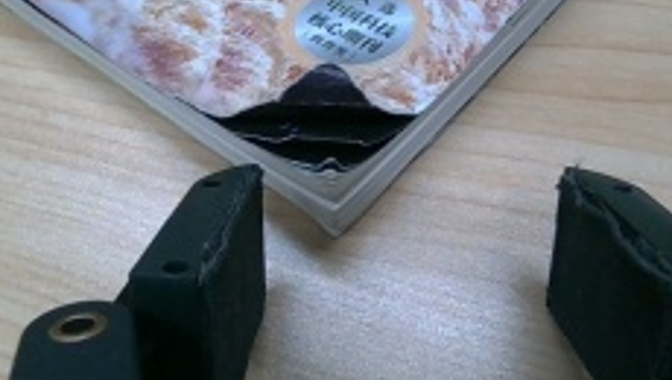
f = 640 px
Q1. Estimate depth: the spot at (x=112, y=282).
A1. 11.2 cm.

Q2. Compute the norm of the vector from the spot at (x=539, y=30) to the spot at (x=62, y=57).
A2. 10.7 cm.

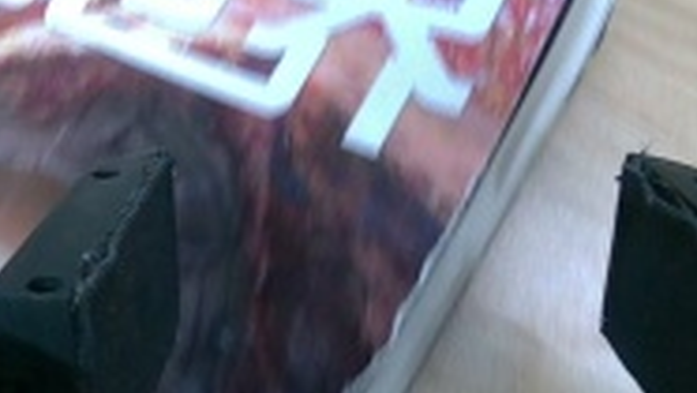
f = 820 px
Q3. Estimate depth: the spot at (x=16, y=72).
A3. 14.1 cm.

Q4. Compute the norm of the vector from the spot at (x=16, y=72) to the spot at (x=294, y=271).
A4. 6.7 cm.

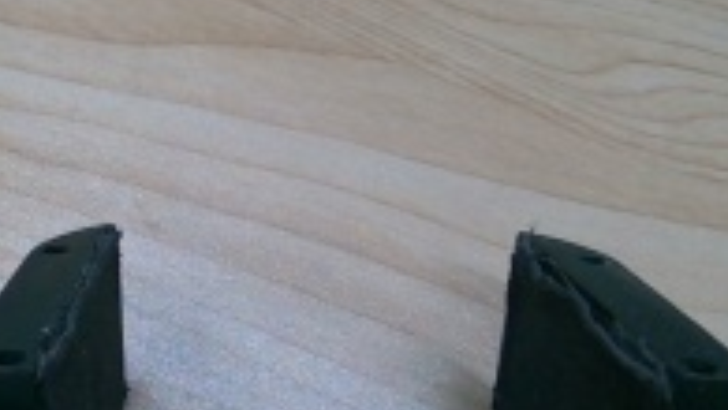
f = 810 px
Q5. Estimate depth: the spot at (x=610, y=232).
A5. 13.3 cm.

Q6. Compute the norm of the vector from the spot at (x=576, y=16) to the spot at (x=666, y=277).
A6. 6.2 cm.

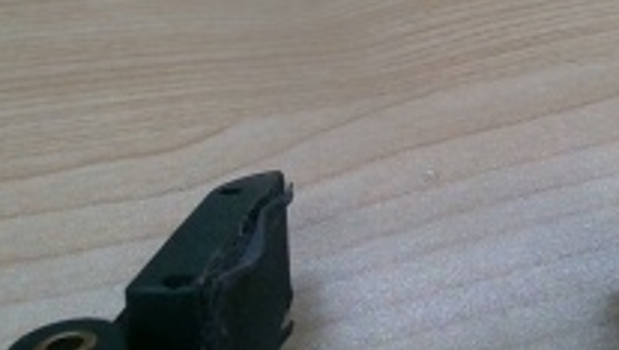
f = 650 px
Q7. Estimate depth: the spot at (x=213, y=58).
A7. 14.4 cm.

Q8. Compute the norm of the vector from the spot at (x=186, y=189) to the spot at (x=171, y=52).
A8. 3.7 cm.

